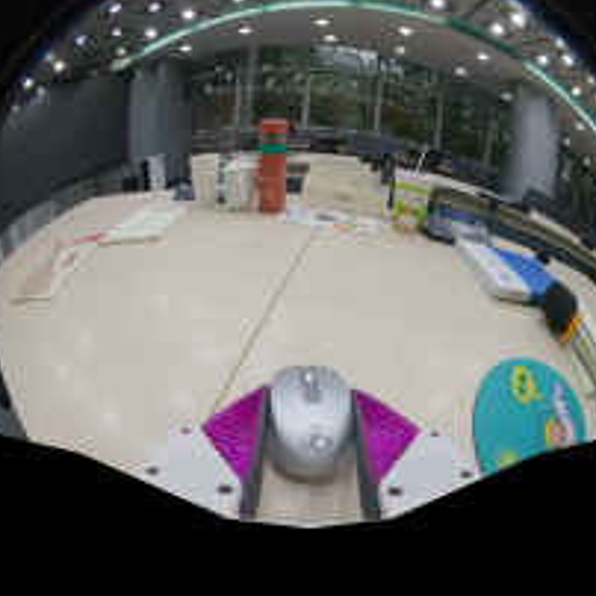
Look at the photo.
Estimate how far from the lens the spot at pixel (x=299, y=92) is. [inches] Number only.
150.3
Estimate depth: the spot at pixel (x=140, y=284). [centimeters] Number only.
32.7
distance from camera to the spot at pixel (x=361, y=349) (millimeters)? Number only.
251
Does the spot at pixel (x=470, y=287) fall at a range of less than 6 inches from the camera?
Nope.
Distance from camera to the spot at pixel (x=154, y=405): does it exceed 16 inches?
Nope.
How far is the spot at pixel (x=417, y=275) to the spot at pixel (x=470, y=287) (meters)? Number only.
0.101
